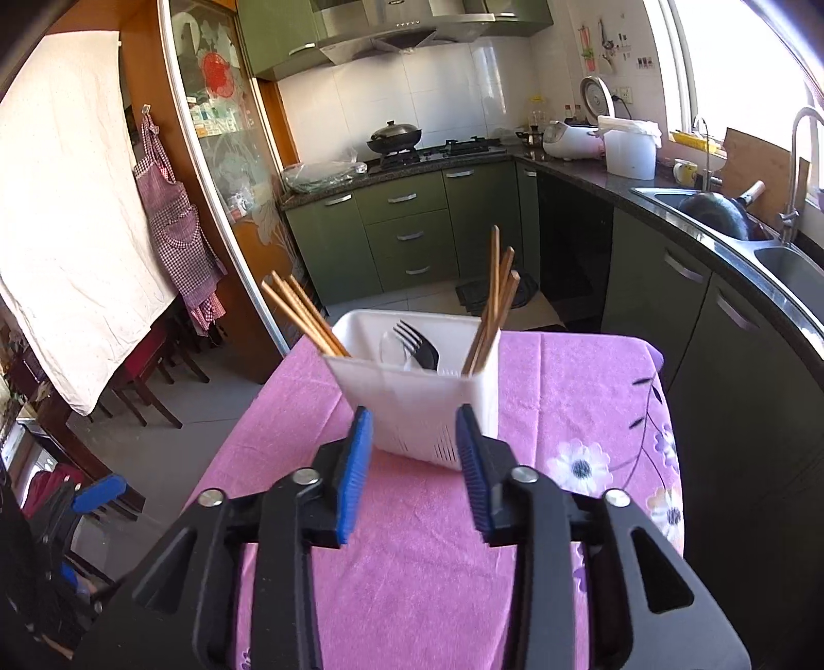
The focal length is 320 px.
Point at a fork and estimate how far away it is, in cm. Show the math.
Position in the image: (422, 350)
Edge pixels: (398, 323), (437, 367)
Span in pixels = √((437 − 398)² + (367 − 323)²) = 59 px
Physical span ≈ 5.2 cm
Distance = focal length × physical span / span in pixels = 320 × 5.2 / 59 = 28.2 cm
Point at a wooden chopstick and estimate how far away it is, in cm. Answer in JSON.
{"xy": [333, 340], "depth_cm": 27.2}
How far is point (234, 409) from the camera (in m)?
1.532
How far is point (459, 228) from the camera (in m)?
1.678
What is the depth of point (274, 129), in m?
1.510
